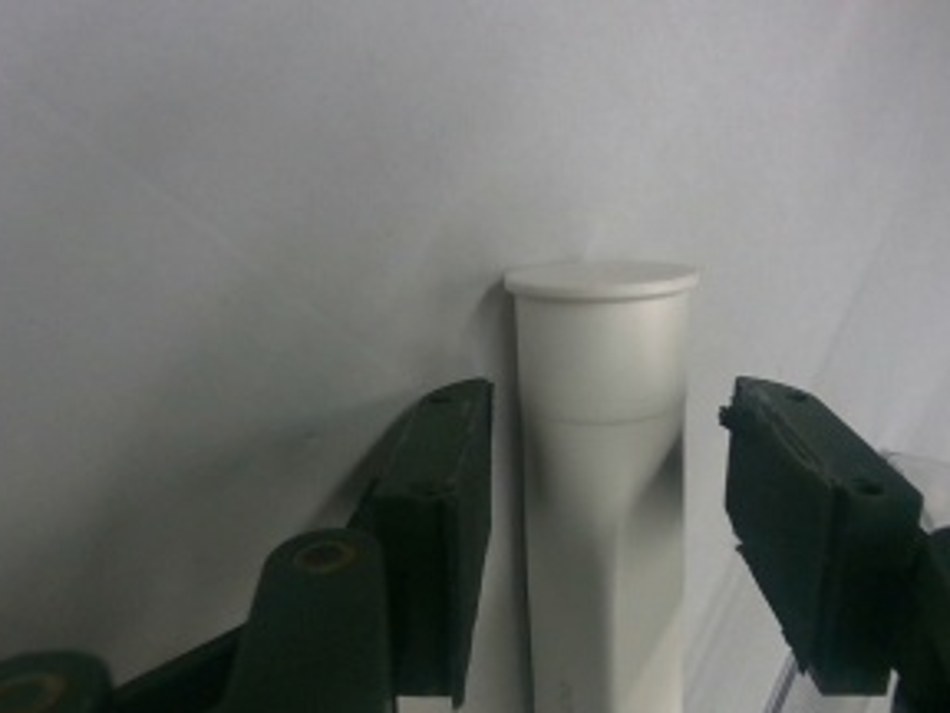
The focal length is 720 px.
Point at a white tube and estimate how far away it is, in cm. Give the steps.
Pixel: (601, 496)
Endpoints: (526, 528), (684, 528)
Size in pixels = 684 - 526 = 158 px
Physical size: about 2.1 cm
Depth = focal length * physical size / size in pixels = 720 * 2.1 / 158 = 9.6 cm
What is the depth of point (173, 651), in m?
0.086
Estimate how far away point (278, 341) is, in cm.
8.8
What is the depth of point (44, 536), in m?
0.075
